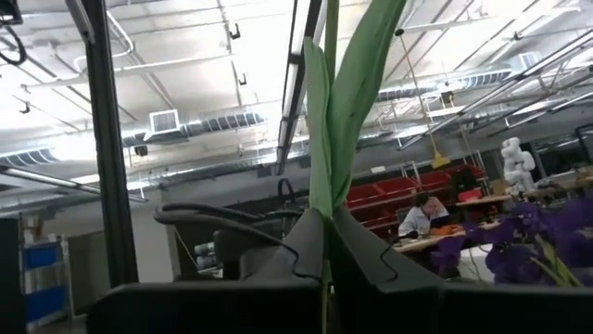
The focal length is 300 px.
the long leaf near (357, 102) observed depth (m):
0.099
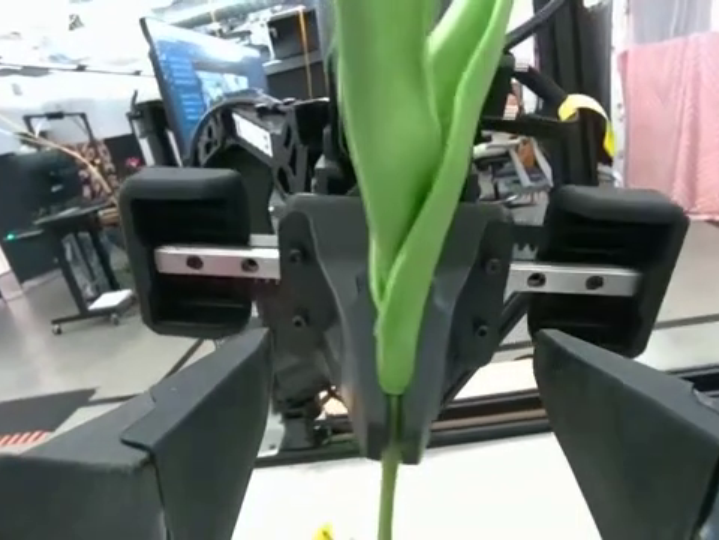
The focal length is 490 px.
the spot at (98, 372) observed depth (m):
3.241
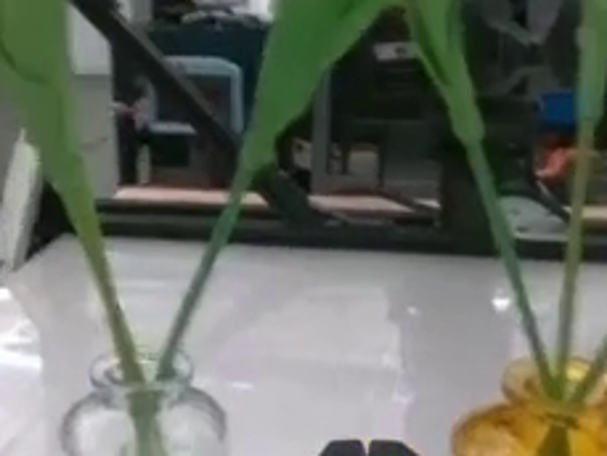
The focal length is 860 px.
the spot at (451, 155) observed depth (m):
0.708
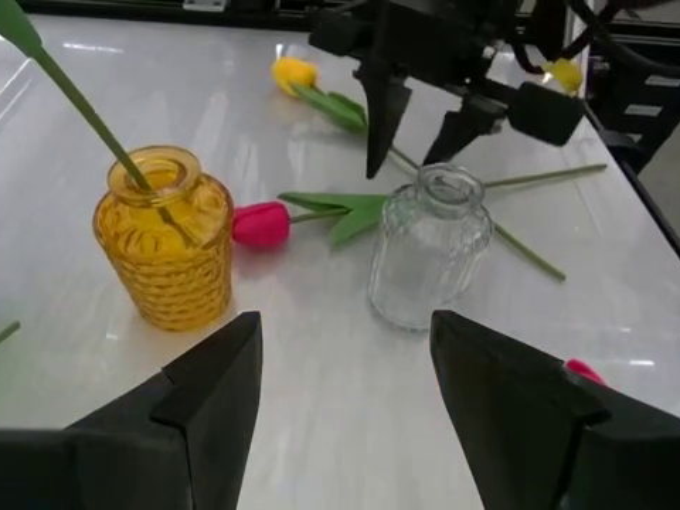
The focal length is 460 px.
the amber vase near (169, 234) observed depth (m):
0.221
